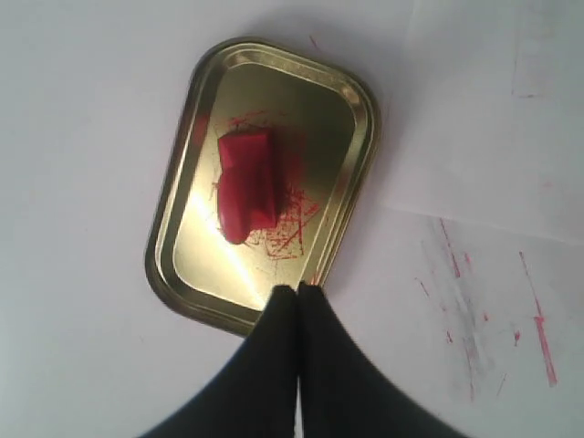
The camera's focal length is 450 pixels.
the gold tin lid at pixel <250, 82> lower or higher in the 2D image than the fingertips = higher
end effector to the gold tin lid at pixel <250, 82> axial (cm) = 10.4
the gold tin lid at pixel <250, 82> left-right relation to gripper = left
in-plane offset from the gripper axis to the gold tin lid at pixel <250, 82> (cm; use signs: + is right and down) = (-1.9, -5.0)
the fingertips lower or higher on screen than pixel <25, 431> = higher
